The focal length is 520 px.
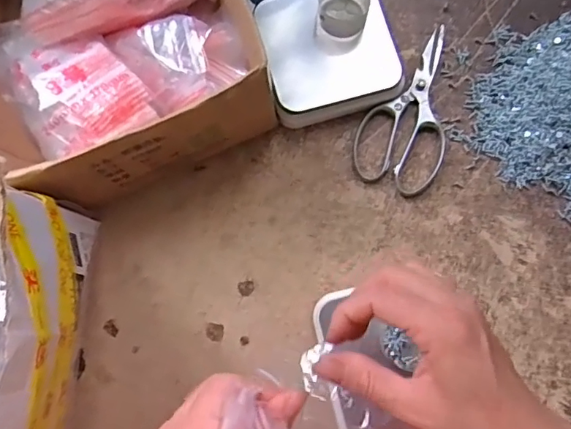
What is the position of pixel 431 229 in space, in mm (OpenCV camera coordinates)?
(159, 16, 555)

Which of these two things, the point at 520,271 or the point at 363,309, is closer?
the point at 363,309

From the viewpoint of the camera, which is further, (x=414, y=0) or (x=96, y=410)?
(x=414, y=0)

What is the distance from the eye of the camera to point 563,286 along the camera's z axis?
0.54 metres

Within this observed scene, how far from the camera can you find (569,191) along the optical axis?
0.55 metres

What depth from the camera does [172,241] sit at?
562mm

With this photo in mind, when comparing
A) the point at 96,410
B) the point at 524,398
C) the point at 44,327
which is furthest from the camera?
the point at 96,410

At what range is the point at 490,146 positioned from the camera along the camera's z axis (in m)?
0.57

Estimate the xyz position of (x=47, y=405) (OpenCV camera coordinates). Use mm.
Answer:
(-176, 142, 394)

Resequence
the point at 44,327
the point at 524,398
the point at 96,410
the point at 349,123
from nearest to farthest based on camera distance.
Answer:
the point at 524,398
the point at 44,327
the point at 96,410
the point at 349,123

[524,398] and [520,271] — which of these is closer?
[524,398]

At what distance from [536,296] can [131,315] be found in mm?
428

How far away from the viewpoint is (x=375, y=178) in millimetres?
565

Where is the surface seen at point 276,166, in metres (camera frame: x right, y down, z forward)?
(-0.009, -0.053, 0.576)

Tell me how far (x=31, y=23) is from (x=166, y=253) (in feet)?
0.94

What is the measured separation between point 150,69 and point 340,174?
22.8cm

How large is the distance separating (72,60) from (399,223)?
0.38 m

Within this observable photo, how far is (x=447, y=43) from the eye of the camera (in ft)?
1.97

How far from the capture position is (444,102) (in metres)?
0.59

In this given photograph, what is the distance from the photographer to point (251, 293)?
0.55 metres

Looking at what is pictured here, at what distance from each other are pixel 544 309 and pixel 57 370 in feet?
1.53

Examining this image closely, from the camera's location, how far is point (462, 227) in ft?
1.81

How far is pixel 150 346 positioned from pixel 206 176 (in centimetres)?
19.0
